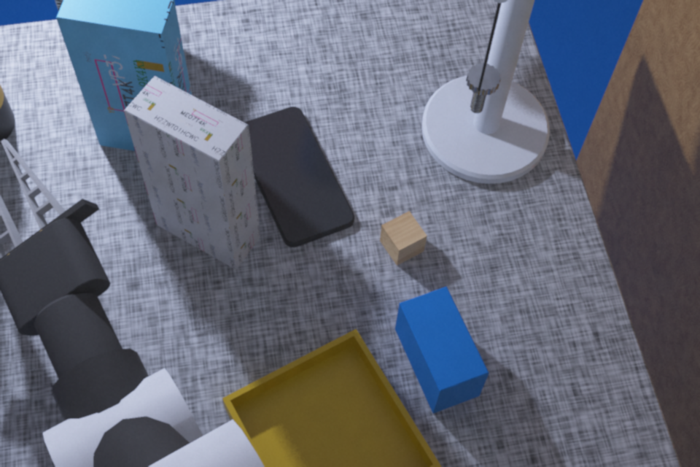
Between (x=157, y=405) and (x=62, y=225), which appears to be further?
(x=62, y=225)

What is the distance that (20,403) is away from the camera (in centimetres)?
83.0

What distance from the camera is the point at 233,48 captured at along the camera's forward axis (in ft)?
3.344

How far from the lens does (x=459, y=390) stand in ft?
2.645

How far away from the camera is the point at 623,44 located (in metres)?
2.180

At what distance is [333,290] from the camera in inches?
35.02

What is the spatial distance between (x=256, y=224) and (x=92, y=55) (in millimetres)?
201

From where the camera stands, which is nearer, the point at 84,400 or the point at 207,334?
the point at 84,400

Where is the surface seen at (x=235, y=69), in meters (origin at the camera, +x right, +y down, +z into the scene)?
(-0.116, -0.167, 1.006)

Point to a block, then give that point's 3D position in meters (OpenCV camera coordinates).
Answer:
[402,238], at (0.047, 0.004, 0.883)

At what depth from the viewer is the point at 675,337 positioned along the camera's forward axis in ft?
4.073

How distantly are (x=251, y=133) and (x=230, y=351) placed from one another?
22.4 cm

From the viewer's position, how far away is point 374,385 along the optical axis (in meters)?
0.844

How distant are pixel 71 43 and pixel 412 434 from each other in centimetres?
42.9

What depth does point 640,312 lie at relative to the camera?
4.401ft

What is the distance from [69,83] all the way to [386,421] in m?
0.467

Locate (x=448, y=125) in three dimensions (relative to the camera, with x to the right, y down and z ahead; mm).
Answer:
(96, -106, 964)

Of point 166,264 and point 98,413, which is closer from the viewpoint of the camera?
point 98,413
